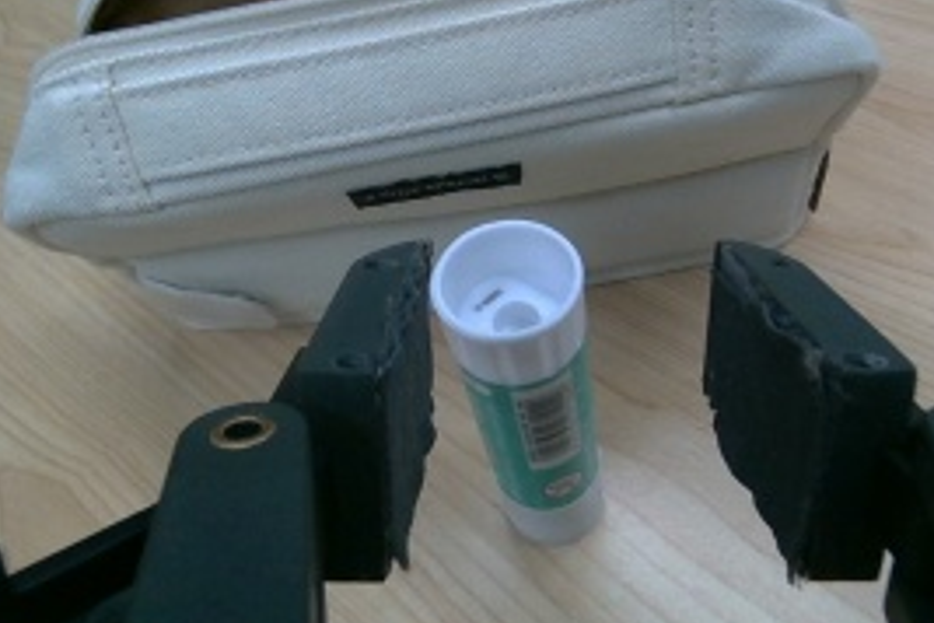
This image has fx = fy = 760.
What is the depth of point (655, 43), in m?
0.15
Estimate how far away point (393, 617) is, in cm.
18.6
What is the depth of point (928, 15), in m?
0.30
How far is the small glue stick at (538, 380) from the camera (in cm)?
13.7
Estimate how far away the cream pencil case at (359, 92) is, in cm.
16.0
